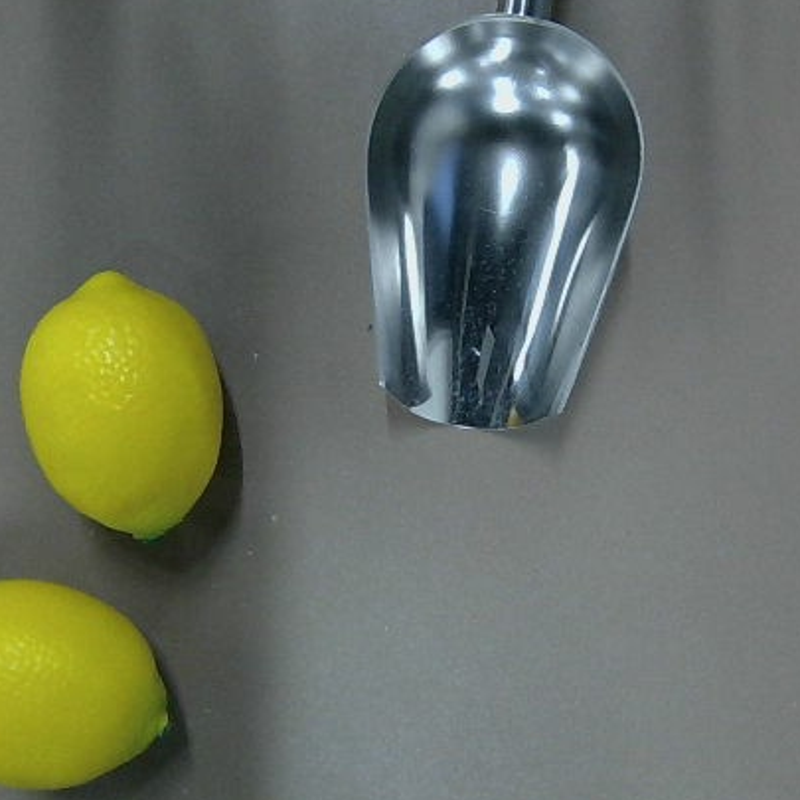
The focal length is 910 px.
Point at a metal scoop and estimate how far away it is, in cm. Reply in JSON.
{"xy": [506, 149], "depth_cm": 32.5}
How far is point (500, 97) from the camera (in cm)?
31.9
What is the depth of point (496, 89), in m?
0.32
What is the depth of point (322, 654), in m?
0.36
